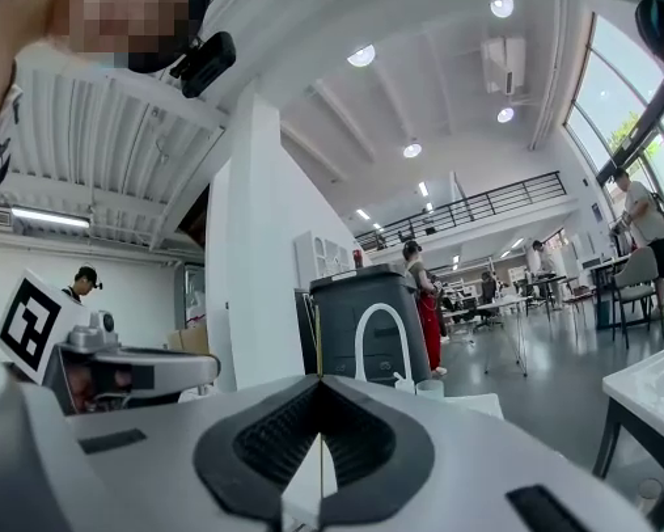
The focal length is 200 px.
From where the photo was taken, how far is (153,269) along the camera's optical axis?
9.602ft

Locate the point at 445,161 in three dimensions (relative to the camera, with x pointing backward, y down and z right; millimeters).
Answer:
(-4858, -2956, 3191)

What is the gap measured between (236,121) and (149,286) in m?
3.416

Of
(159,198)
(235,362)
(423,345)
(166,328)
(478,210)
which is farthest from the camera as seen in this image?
(478,210)

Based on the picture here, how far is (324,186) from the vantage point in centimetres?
617.2

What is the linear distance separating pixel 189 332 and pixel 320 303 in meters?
1.155

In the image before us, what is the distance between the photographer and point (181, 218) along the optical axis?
225.2 centimetres

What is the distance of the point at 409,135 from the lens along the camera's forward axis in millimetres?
4737

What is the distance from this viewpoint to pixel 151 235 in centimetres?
261.9

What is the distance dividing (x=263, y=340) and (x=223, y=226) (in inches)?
55.55

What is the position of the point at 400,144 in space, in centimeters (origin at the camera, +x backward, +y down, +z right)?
(-510.0, -347.6, 194.8)

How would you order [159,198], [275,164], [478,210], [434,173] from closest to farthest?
[275,164], [159,198], [478,210], [434,173]

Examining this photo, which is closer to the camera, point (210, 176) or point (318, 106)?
point (210, 176)

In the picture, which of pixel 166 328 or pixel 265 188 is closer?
pixel 265 188

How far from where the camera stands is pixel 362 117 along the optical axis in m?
4.291

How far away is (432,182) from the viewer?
531.3 cm

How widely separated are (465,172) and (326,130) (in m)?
3.869

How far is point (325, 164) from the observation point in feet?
17.578

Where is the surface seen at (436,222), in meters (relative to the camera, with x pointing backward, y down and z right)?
(-5.246, -1.273, 2.967)

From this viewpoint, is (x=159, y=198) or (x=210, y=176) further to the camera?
(x=159, y=198)

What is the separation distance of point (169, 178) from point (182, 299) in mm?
1438

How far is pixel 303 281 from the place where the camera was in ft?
7.417

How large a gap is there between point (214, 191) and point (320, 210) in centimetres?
172.0
